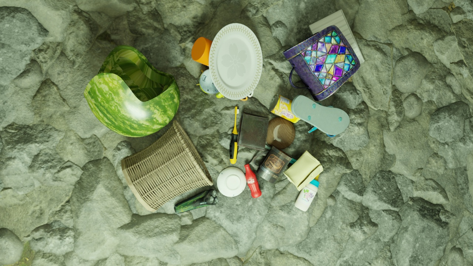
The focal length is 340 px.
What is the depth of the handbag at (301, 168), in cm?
117.0
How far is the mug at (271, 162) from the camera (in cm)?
116.5
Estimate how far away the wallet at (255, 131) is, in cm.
116.1
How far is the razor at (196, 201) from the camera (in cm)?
112.4
